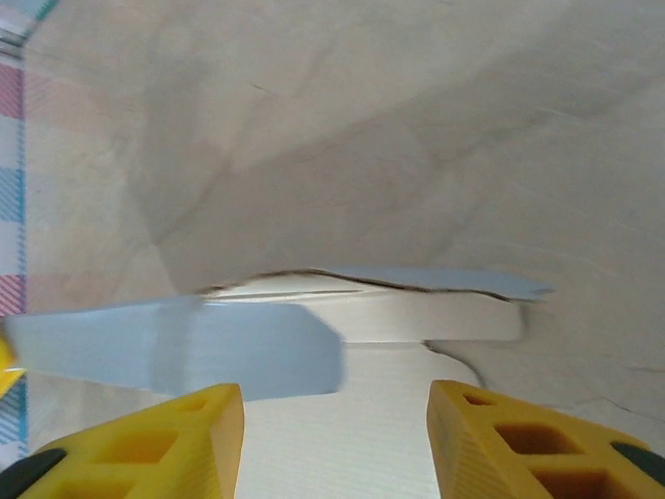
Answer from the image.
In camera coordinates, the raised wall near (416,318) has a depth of 214 mm.
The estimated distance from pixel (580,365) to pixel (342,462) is 143 mm.
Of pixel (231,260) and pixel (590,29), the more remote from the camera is pixel (231,260).
